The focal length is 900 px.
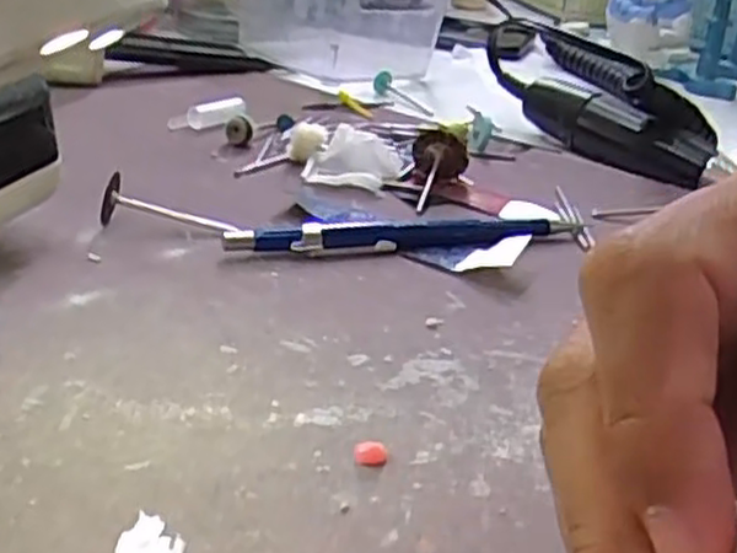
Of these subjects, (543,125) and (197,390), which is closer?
(197,390)

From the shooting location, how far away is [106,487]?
0.198 metres

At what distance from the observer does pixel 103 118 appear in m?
0.392

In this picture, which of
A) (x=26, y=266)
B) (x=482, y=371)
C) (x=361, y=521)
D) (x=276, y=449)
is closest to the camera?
(x=361, y=521)

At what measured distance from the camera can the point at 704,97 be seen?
57.2 centimetres

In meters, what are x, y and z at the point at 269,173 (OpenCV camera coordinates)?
(-0.041, -0.042, 0.376)

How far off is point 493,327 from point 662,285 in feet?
0.492

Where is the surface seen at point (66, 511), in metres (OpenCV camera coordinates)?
(-0.063, 0.049, 0.190)

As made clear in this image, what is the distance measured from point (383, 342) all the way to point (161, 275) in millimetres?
77

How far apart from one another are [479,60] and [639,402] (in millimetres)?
505

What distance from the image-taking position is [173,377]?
0.238 m

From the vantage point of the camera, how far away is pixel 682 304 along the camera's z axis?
0.124 meters

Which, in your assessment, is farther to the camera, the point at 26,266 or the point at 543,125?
the point at 543,125

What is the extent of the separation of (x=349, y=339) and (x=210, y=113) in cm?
19.3

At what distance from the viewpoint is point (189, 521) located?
19.0 cm

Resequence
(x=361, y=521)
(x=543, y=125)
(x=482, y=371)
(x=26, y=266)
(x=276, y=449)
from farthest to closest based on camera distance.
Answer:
(x=543, y=125) → (x=26, y=266) → (x=482, y=371) → (x=276, y=449) → (x=361, y=521)

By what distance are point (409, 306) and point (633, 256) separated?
0.157 m

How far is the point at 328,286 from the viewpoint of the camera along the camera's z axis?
0.290 metres

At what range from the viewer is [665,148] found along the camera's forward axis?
407mm

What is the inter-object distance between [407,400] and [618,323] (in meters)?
0.115

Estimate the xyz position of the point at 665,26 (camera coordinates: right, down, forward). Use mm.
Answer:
(204, -172, 614)

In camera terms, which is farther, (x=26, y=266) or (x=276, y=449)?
(x=26, y=266)

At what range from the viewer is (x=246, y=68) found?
51.6 centimetres
